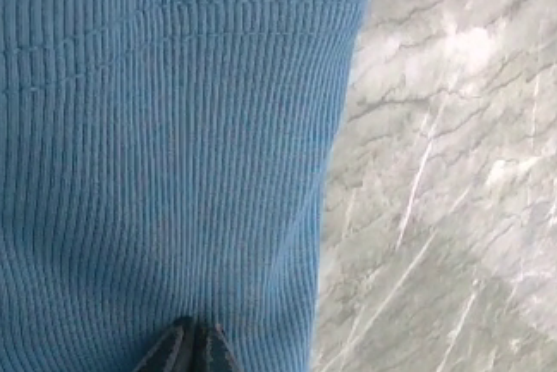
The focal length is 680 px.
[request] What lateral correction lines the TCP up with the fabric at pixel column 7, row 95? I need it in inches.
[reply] Maybe 1.1 in to the left.
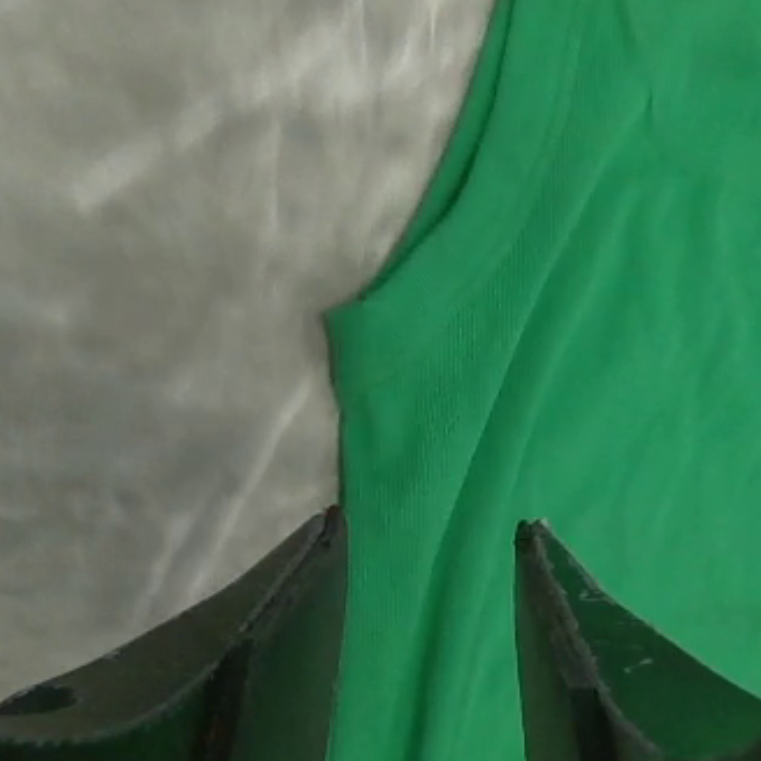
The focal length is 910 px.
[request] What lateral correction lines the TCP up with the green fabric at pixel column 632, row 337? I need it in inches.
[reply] Maybe 2.6 in to the right.
